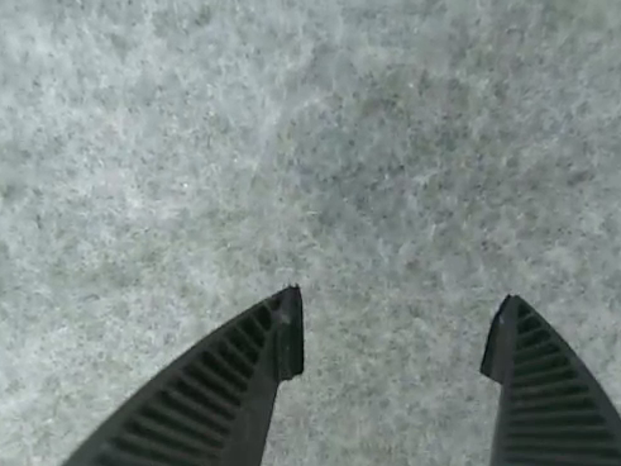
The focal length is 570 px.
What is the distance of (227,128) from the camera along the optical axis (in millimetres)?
149

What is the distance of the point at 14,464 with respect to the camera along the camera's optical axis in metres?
0.170

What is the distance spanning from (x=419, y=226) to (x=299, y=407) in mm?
61

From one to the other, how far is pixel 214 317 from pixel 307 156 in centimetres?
5.1

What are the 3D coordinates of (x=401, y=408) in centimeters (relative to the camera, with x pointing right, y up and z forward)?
(2.5, -4.9, 16.1)

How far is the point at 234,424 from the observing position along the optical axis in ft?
0.309

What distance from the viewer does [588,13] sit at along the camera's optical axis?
0.457 ft

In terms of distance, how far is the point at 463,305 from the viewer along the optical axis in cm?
15.5

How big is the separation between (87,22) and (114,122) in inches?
1.00

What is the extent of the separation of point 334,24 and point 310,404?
10.2cm

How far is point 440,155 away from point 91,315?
0.104m

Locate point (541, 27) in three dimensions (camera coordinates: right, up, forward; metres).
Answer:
(0.058, 0.051, 0.140)

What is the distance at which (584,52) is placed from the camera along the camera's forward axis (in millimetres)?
141

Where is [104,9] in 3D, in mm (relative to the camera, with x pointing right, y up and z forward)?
(-52, 56, 144)

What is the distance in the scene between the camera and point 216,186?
15.2 centimetres

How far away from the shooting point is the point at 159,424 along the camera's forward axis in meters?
0.091

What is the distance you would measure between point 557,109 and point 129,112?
0.360 feet

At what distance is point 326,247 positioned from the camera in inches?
6.04
